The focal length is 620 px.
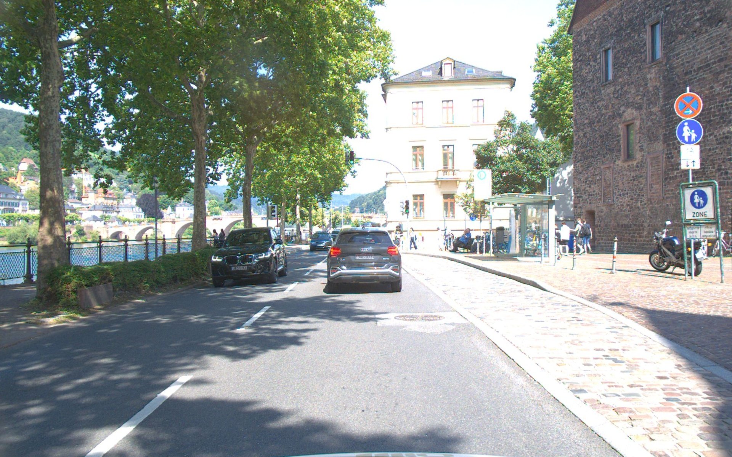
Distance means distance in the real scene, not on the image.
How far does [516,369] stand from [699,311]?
470 cm

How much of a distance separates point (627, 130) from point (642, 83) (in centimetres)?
278

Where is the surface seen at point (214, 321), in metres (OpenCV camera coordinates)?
(-2.77, 1.62, 10.82)

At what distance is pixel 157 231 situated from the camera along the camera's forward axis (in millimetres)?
28211

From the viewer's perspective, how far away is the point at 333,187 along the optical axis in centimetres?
7317

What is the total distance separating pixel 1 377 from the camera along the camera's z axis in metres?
7.10

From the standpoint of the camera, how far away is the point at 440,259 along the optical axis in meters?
27.2

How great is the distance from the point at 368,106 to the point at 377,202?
16021 millimetres

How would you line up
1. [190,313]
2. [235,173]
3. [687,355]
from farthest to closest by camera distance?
[235,173] → [190,313] → [687,355]

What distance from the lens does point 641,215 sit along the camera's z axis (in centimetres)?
3359

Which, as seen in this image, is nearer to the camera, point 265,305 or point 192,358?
point 192,358

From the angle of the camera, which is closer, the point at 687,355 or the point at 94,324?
the point at 687,355

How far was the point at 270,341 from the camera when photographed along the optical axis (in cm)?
842

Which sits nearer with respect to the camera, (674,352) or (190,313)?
(674,352)

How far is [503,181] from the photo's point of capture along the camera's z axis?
29249 millimetres

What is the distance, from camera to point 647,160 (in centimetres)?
3296

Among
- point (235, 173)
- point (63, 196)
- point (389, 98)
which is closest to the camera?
point (63, 196)

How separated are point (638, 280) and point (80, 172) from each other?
22.0 meters

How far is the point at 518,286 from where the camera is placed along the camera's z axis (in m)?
14.5

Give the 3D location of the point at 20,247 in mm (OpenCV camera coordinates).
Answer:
(-10128, 630, 17709)

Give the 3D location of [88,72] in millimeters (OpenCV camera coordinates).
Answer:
(-7900, -4044, 17154)

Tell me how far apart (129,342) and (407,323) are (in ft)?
13.7

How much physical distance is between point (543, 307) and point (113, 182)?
2159cm
